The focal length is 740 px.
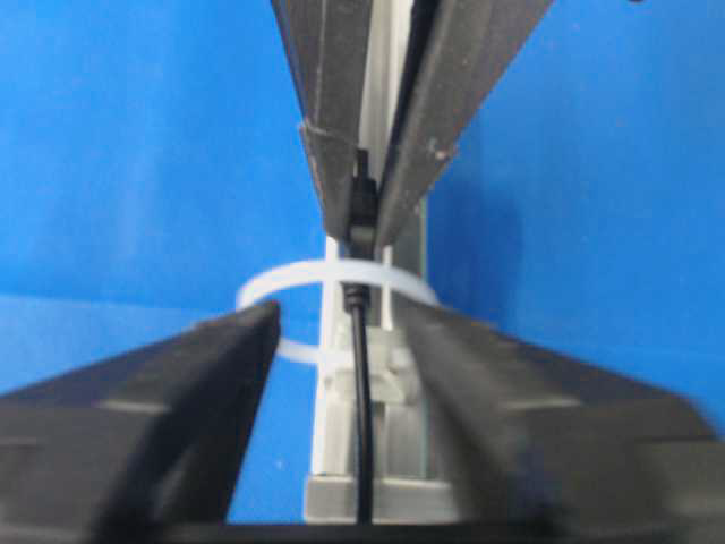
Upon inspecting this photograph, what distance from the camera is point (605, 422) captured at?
0.257ft

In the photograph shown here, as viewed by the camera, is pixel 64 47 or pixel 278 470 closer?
pixel 278 470

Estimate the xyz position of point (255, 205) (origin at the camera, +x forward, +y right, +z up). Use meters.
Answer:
(0.258, -0.036, 0.027)

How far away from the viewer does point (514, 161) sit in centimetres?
26.6

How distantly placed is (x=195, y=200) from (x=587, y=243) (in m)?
0.14

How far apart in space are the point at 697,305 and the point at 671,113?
7.8 centimetres

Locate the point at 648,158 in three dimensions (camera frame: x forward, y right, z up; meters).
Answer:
(0.266, 0.105, 0.045)

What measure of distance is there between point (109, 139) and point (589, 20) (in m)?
0.19

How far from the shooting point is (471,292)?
24.4cm

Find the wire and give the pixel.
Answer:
(360, 397)

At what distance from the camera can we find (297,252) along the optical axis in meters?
0.25

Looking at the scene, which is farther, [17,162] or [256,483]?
[17,162]

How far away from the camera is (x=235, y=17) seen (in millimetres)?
294

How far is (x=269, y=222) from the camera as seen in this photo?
0.26 meters

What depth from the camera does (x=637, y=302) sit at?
24.2 centimetres

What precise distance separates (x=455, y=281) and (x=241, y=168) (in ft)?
0.29

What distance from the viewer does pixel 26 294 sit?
244mm

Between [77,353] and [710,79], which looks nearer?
[77,353]
